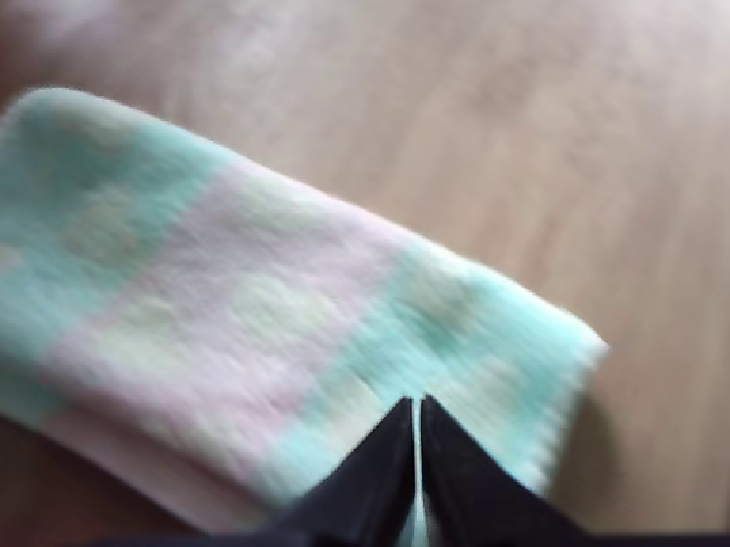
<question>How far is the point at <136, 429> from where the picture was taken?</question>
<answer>0.211 m</answer>
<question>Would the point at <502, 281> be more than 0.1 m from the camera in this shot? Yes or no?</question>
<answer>Yes</answer>
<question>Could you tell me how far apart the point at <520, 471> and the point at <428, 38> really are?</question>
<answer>0.219 m</answer>
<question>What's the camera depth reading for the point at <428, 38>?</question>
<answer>0.316 m</answer>
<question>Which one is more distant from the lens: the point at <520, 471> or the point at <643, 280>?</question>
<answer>The point at <643, 280></answer>
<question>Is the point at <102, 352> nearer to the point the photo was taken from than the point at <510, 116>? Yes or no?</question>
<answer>Yes</answer>
